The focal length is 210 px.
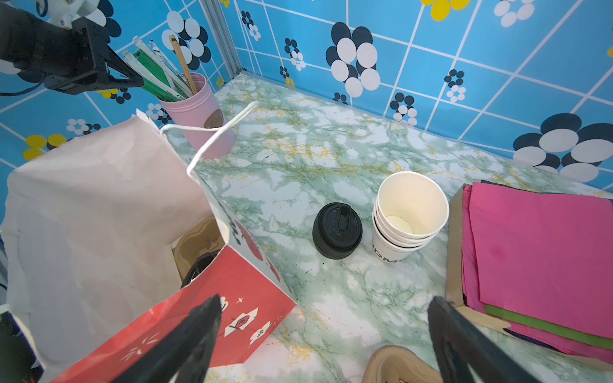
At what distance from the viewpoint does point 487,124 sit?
499 mm

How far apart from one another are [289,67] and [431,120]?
453 mm

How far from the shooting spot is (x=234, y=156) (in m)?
0.55

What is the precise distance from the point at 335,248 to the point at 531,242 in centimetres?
31.7

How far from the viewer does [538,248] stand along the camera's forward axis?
0.34m

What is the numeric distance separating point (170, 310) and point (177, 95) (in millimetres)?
469

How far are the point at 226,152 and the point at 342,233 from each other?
1.237 ft

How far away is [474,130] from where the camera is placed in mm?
523

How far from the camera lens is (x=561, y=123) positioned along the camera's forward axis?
425mm

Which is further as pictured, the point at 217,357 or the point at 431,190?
the point at 431,190

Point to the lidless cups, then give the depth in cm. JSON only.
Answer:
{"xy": [409, 212], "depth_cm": 34.4}

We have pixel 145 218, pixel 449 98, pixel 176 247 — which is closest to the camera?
pixel 145 218

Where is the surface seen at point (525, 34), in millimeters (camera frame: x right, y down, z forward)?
(348, -246, 369)

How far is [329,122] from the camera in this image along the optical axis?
595mm

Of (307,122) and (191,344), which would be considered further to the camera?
(307,122)

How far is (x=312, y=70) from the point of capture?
0.65 m

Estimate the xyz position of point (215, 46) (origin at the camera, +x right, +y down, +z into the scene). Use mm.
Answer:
(-366, -442, 721)

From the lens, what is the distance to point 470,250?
34.6 cm
